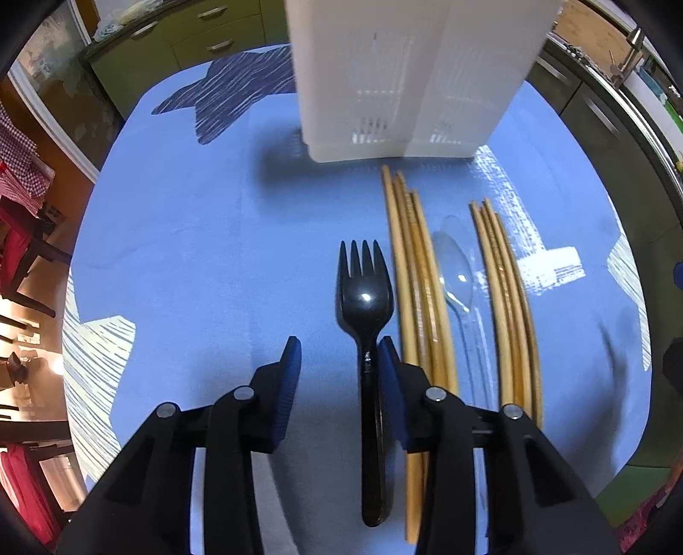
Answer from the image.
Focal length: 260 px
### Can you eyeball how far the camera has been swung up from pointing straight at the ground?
roughly 18 degrees

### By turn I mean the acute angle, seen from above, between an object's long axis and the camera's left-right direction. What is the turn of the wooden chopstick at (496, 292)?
roughly 85 degrees

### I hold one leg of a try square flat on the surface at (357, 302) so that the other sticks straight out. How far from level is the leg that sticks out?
roughly 86 degrees

